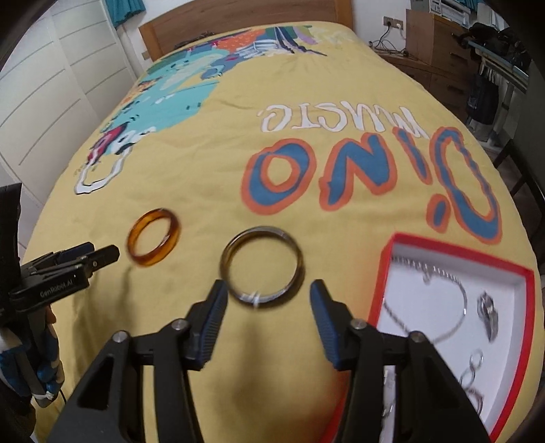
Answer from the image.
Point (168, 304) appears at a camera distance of 17.7 cm.
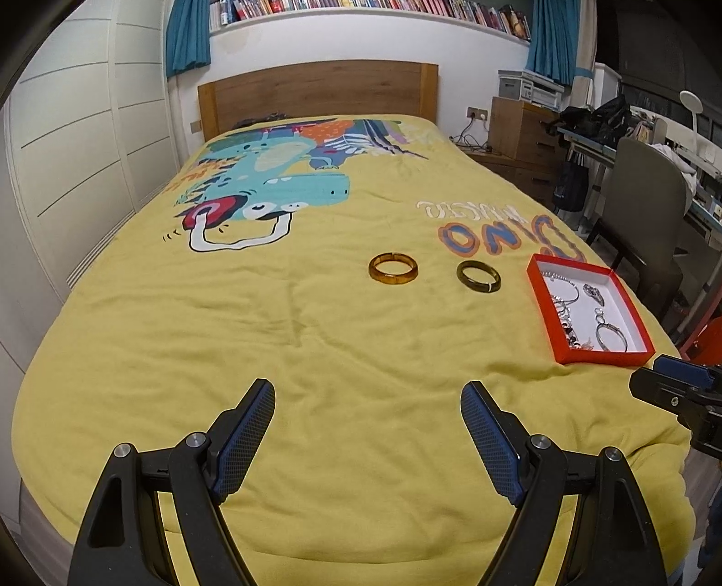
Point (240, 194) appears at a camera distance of 72.2 cm.
